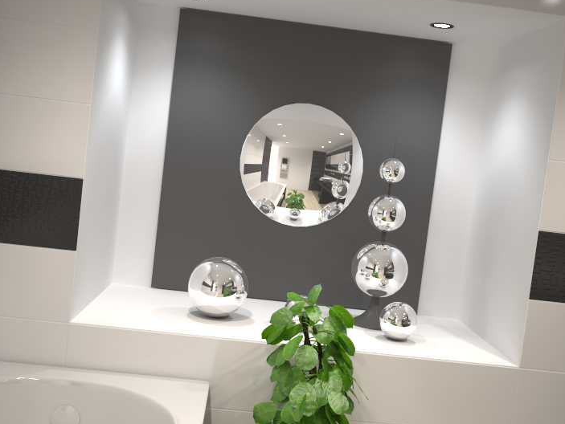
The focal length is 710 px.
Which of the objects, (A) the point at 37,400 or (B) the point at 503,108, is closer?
(A) the point at 37,400

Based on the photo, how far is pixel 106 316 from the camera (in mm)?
2903

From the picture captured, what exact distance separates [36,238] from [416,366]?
1560 mm

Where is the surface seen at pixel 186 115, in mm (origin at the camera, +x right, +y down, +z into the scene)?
(-471, -478, 3519)

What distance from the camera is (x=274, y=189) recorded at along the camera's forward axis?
11.6 feet

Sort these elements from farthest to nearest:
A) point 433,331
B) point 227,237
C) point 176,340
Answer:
point 227,237, point 433,331, point 176,340

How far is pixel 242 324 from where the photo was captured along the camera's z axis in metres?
3.05

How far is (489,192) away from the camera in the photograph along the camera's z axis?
3.42 metres

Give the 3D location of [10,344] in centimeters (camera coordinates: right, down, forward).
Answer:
(-104, 51, 275)

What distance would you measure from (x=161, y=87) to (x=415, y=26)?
1.26m

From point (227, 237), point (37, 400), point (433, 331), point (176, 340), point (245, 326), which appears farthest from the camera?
point (227, 237)

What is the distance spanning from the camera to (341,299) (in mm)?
3628

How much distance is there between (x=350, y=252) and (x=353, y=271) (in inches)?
13.2

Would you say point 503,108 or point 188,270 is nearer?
point 503,108

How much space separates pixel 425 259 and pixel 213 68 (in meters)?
1.45

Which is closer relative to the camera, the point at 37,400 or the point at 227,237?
the point at 37,400

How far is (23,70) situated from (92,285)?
0.96m

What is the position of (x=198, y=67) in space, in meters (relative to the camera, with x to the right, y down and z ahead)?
(-0.41, -0.71, 3.50)

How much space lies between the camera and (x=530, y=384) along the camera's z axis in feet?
9.37

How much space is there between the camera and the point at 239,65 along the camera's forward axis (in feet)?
11.5

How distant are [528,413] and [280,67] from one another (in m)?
1.94

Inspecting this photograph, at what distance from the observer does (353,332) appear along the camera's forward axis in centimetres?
312

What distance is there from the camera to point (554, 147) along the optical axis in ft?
9.14
